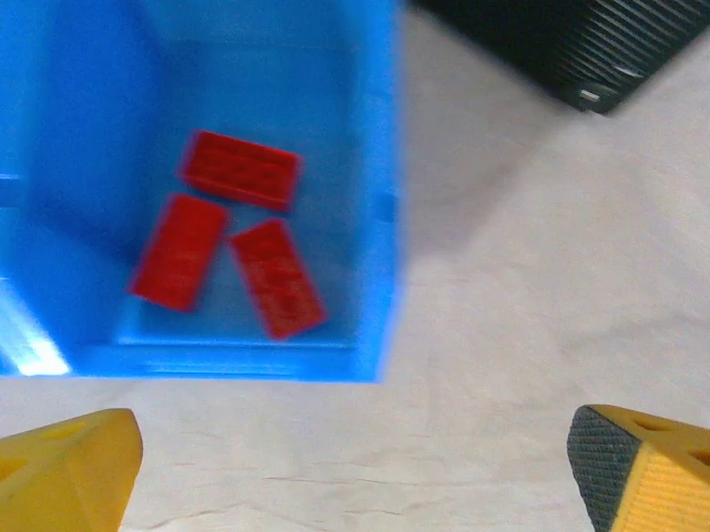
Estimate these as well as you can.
sideways offset of the blue tray located at [114, 80] from fingertips:
128 mm to the left
